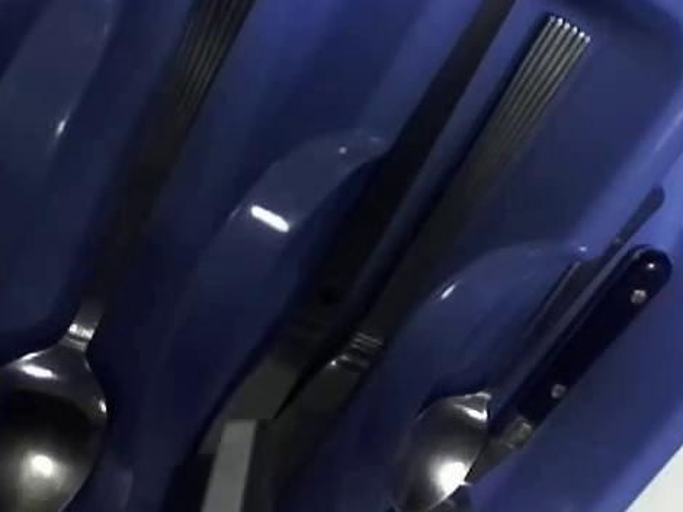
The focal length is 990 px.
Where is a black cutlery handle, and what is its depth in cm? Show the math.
Position in the image: (641, 277)
Endpoints: (515, 416), (663, 254)
Apparent size = sqrt((663 - 515)^2 + (416 - 254)^2) = 219 px
Real size: about 7.1 cm
Depth = focal length * real size / apparent size = 990 * 7.1 / 219 = 32.1 cm
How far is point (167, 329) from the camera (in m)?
0.29
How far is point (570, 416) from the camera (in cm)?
33.4
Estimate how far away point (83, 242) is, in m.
0.28
